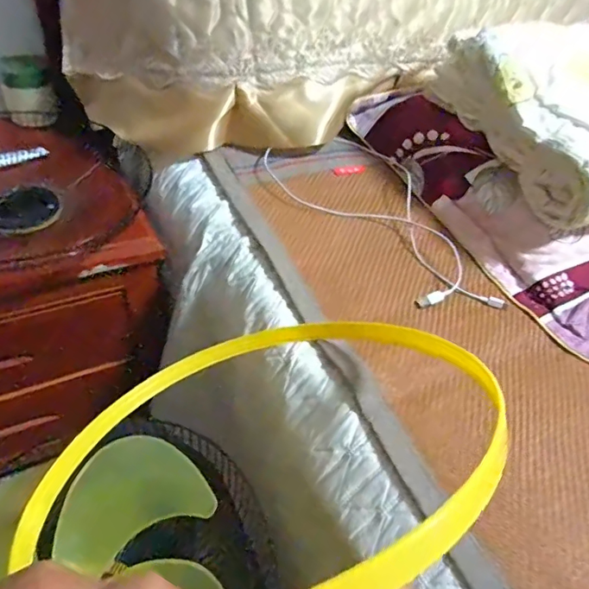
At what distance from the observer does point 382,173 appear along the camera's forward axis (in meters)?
0.71

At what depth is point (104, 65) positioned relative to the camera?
68.1 centimetres

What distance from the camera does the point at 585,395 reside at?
0.49 m

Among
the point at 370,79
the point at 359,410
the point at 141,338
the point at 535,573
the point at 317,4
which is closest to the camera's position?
the point at 535,573

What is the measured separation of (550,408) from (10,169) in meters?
0.77

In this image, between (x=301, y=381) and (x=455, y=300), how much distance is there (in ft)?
0.69

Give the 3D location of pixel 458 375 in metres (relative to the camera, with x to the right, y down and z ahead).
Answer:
(0.162, 0.080, 0.475)

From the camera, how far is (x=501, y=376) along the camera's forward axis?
0.49m

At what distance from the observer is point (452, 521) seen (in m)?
0.22

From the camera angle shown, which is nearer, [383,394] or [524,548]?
[524,548]

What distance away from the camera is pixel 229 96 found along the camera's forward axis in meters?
0.65

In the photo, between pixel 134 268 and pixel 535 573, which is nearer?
pixel 535 573

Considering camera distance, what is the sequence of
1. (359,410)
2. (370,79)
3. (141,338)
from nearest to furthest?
(359,410) → (370,79) → (141,338)

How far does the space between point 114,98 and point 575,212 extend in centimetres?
62.8

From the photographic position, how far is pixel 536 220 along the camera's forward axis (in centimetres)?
61.0

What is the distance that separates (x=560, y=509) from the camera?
40.0 centimetres

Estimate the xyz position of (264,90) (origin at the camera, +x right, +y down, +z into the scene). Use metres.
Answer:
(-0.040, -0.277, 0.649)

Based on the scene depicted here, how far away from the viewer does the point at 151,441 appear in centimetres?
40.6

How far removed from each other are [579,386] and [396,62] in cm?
50.6

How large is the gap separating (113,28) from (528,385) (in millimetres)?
684

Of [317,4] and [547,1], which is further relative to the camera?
[547,1]

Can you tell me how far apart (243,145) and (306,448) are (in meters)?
0.43

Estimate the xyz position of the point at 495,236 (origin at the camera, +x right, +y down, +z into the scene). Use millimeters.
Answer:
(261, -76, 623)
